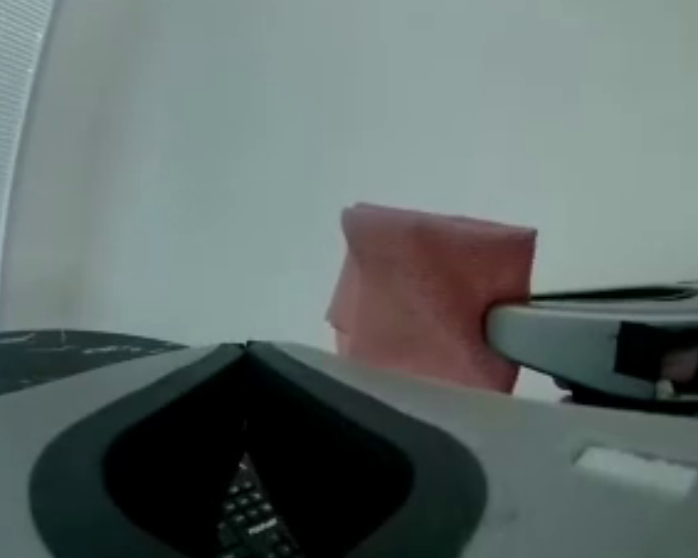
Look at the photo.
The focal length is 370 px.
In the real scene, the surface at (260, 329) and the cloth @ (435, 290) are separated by 95.8 centimeters, point to point.
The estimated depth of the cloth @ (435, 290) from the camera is 19.1 centimeters.
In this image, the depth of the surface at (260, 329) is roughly 109.1 centimeters.
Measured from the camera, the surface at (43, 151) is 93.6 centimeters away.
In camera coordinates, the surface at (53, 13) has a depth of 77.0 centimeters.
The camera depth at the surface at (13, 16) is 65.3 centimeters.
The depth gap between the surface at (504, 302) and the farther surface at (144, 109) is 86.4 centimeters.
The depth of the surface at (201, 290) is 112.1 centimeters.
